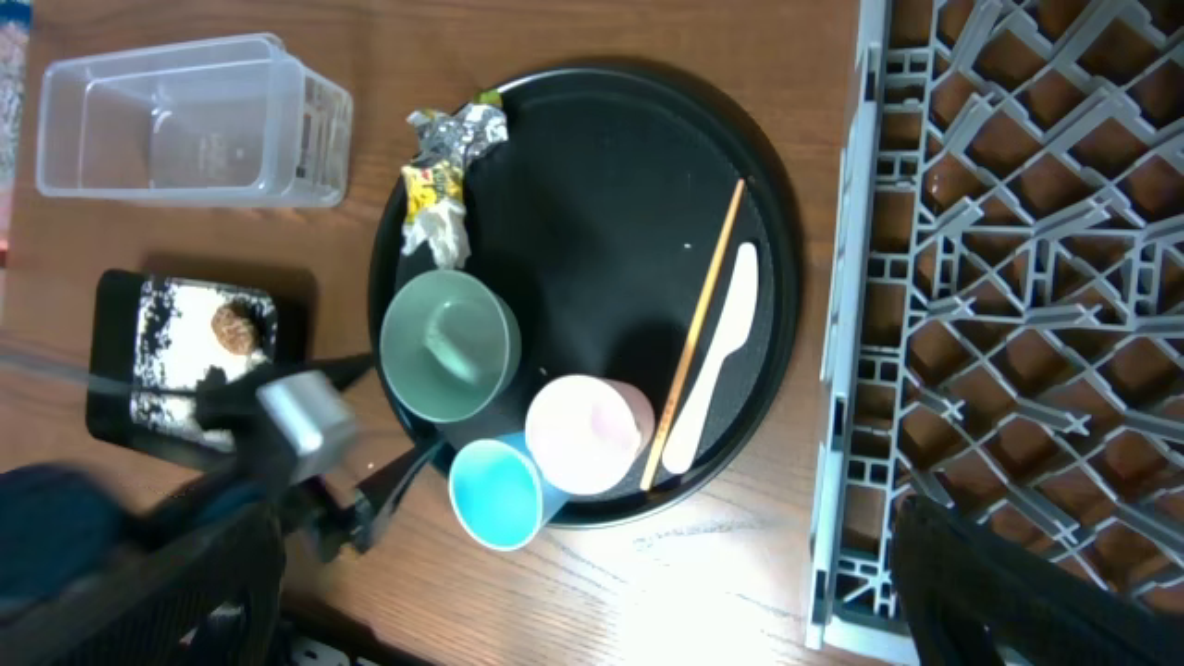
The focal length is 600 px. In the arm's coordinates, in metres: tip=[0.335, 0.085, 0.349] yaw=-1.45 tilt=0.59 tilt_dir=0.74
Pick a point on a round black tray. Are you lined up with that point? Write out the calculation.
Round black tray: pixel (592, 185)
Where the gripper would land: (769, 400)
Offset right in the image ≈ -0.133 m
Offset up in the image ≈ 0.165 m
Image right, in the arm's axes = (cos(yaw), sin(yaw)) = (cos(-1.45), sin(-1.45)) = (0.121, -0.993)
Image up, in the arm's axes = (-sin(yaw), cos(yaw)) = (0.993, 0.121)
Move = offset right × image right + offset up × image up = -0.133 × (0.121, -0.993) + 0.165 × (0.993, 0.121) = (0.148, 0.152) m
Target = tip + move = (0.335, 0.085) + (0.148, 0.152) = (0.483, 0.237) m
Distance to move = √(0.148² + 0.152²) = 0.212 m
Lined up (within 0.02 m)? 0.212 ≥ 0.02, so no
